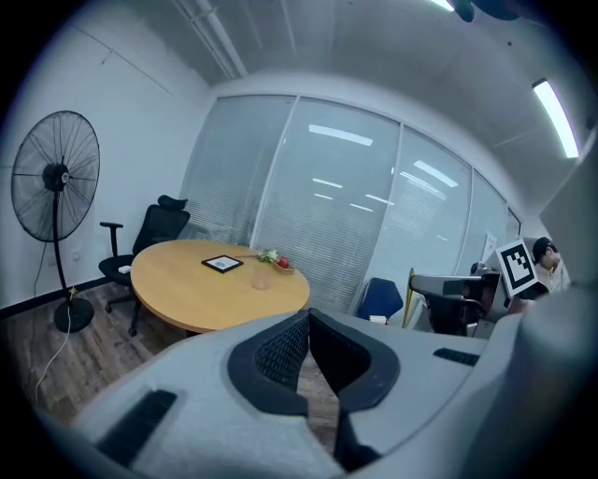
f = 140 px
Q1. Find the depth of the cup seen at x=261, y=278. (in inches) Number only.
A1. 24.6

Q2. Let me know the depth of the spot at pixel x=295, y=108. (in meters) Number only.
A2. 1.114

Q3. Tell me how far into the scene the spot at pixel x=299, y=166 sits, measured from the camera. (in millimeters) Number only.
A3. 1173

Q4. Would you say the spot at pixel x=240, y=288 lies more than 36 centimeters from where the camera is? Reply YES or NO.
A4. YES

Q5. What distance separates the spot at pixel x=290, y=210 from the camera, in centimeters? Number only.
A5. 121.9

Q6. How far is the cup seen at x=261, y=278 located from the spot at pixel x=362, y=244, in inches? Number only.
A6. 36.2

